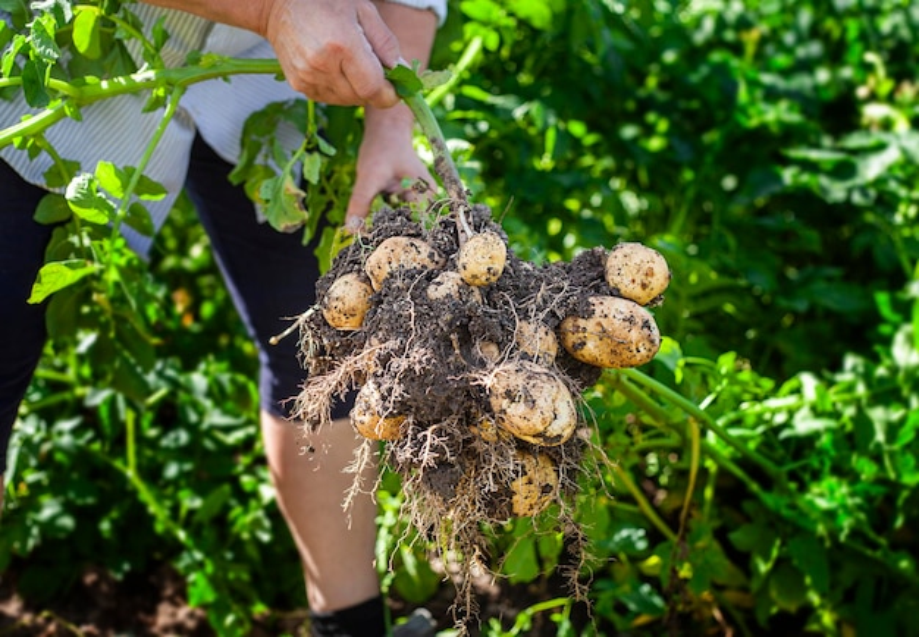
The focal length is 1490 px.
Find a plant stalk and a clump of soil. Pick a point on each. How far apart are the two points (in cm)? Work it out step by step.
Plant stalk: at (438, 148), depth ≈ 119.4 cm
Clump of soil: at (461, 382), depth ≈ 107.1 cm
Gap in the image plane ≈ 18.3 cm
Depth gap = 119.4 - 107.1 = 12.3 cm
Total distance = sqrt(gap in the image plane^2 + depth gap^2) = sqrt(18.3^2 + 12.3^2) = 22.0 cm
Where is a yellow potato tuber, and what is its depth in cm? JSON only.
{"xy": [611, 333], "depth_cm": 109.6}
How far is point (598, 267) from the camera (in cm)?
115.6
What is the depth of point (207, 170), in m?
1.50
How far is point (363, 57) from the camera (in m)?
1.17
